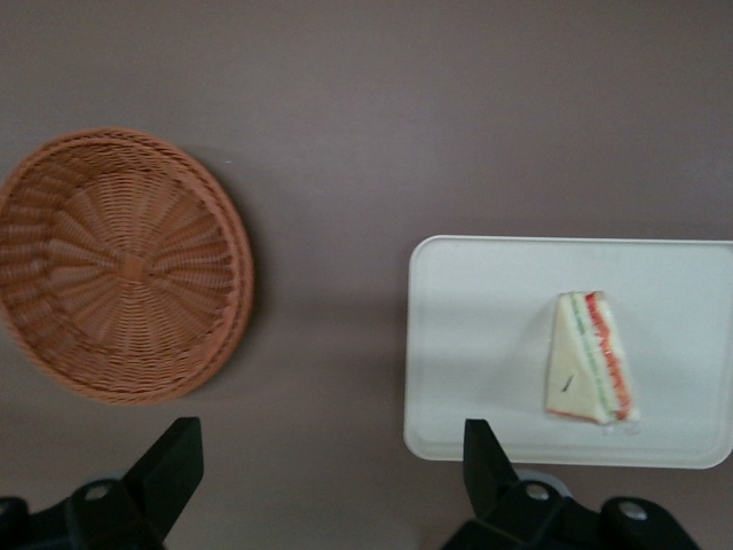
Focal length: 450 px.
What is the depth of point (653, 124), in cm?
47.0
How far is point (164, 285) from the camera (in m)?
0.506
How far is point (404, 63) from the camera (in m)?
0.473
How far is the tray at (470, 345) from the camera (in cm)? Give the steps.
True size: about 26.8 cm
Edge pixels: (567, 464), (572, 238)
Apparent size = sqrt((572 - 567)^2 + (464 - 238)^2) = 226 px
Distance from the camera = focal length * true size / apparent size = 450 * 26.8 / 226 = 53.4 cm
